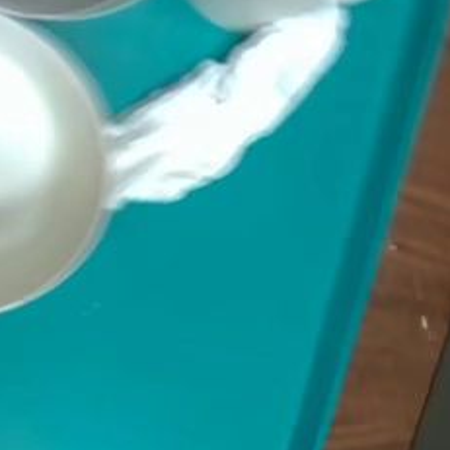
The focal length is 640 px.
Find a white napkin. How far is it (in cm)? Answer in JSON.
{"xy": [184, 137], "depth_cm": 30.3}
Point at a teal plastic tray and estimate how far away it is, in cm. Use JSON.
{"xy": [123, 404], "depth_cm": 35.0}
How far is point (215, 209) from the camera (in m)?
0.339
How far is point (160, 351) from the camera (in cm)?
35.0
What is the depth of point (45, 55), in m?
0.241
